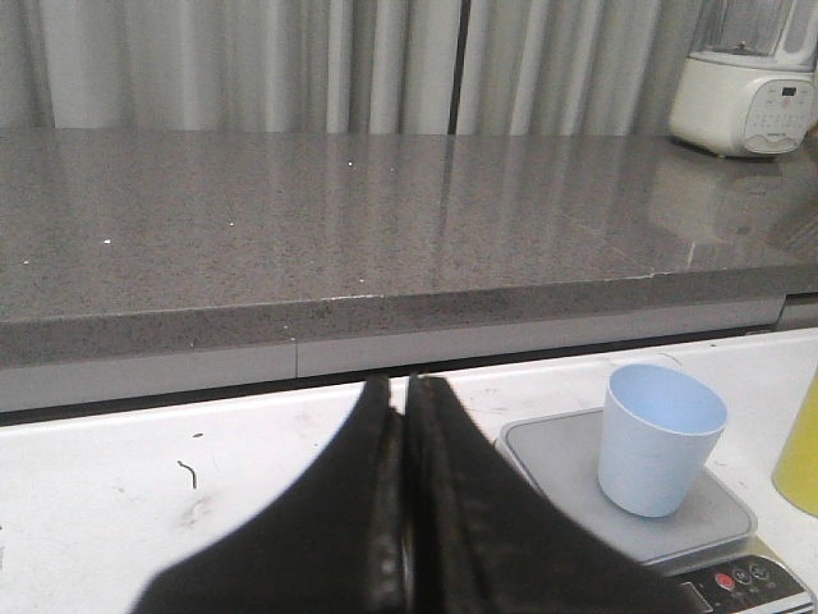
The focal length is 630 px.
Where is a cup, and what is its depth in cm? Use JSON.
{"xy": [655, 440], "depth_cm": 39.1}
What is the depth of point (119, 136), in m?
1.007
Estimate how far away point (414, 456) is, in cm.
10.3
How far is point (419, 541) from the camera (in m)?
0.088
